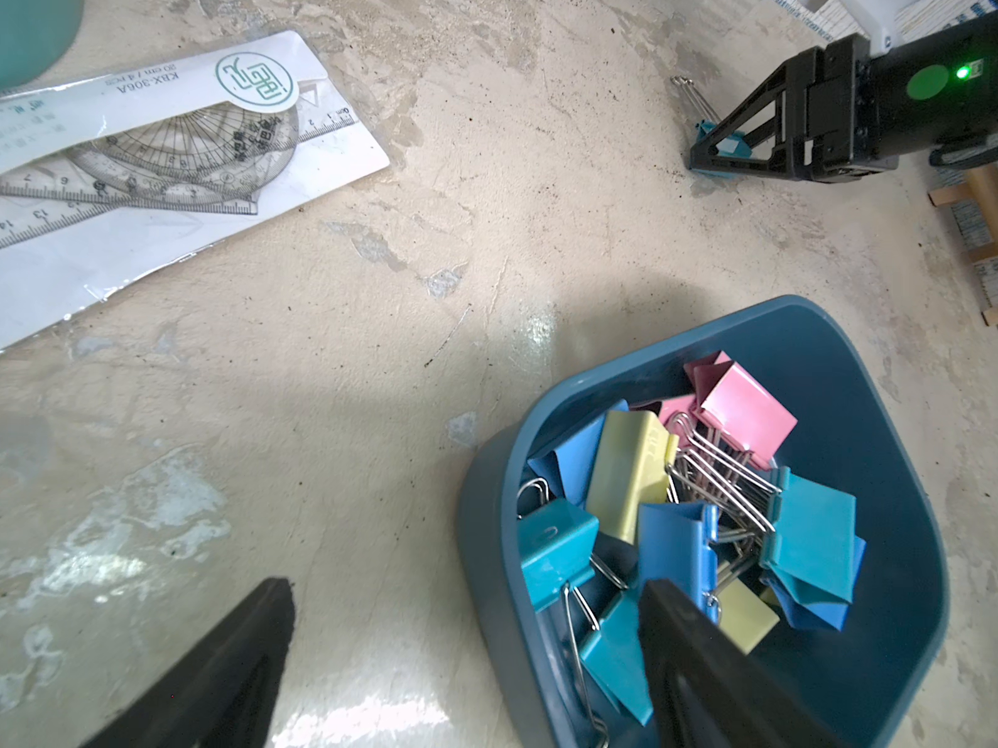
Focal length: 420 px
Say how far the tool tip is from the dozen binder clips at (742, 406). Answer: 18.3 centimeters
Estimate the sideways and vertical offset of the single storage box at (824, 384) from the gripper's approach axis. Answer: Right 19.2 centimeters and down 2.7 centimeters
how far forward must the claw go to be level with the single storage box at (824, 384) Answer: 13.9 centimeters
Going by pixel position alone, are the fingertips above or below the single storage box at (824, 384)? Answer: Below
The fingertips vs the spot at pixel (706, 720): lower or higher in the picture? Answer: Higher
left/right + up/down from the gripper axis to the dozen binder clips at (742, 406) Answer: Right 13.6 centimeters and down 2.8 centimeters
